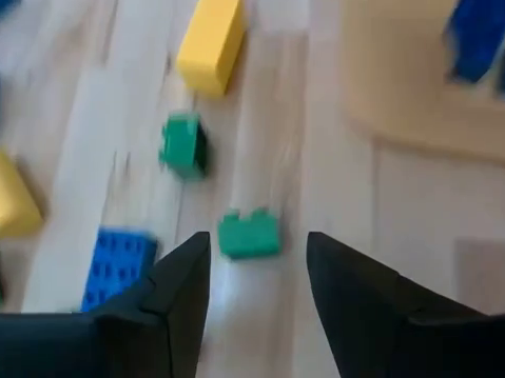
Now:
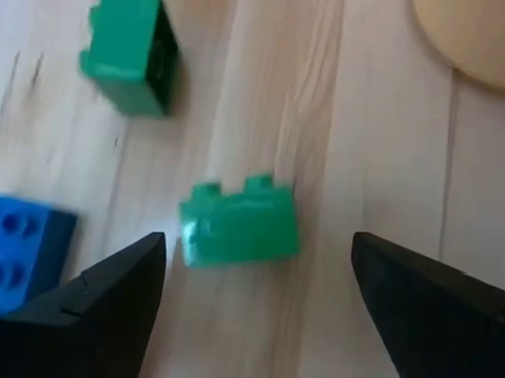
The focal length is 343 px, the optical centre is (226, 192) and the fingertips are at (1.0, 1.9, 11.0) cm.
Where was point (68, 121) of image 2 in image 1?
[148, 185]
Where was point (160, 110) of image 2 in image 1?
[201, 174]
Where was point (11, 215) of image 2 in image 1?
[127, 240]
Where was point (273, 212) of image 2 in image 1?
[267, 229]
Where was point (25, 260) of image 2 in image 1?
[136, 264]
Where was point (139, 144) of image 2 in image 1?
[190, 195]
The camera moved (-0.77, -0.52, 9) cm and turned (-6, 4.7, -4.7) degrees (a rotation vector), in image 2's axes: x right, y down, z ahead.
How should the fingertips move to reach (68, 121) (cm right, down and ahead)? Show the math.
Match in image 1: (148, 185)
Lens distortion: small
With the camera's turn undone = (148, 185) rotated by (6, -4.7, 4.7) degrees = (119, 141)
Parallax in x = 119 − 68 = 51 px
Pixels from centre = 119 − 226 = -107 px
Depth = (focal length × move right − pixels from centre × move ahead) / parallax = (343 × (-0.77) − (-107) × 9) / 51 = (-264.11 − (-963)) / 51 = 698.89 / 51 = 13.7 cm
Right of the camera = (x − centre x) × depth / focal length = (68 − 226) × 13.7 / 343 = -6.3 cm
Down from the camera = (y − centre y) × depth / focal length = (121 − 192) × 13.7 / 343 = -2.8 cm
Offset = (right, down, depth) − fingertips = (-6.3, -2.8, 13.7) − (1.0, 1.9, 11.0) = (-7.3, -4.7, 2.7) cm
Would the fingertips close on that exact spot? no
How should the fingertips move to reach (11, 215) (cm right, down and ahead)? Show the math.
Match in image 1: (127, 240)
Lens distortion: small
With the camera's turn undone = (127, 240) rotated by (6, -4.7, 4.7) degrees = (94, 195)
Parallax in x = 94 − 11 = 83 px
Pixels from centre = 94 − 226 = -132 px
Depth = (focal length × move right − pixels from centre × move ahead) / parallax = (343 × (-0.77) − (-132) × 9) / 83 = (-264.11 − (-1188)) / 83 = 923.89 / 83 = 11.1 cm
Right of the camera = (x − centre x) × depth / focal length = (11 − 226) × 11.1 / 343 = -7.0 cm
Down from the camera = (y − centre y) × depth / focal length = (215 − 192) × 11.1 / 343 = 0.7 cm
Offset = (right, down, depth) − fingertips = (-7.0, 0.7, 11.1) − (1.0, 1.9, 11.0) = (-8.0, -1.2, 0.1) cm
Would the fingertips close on that exact spot? no
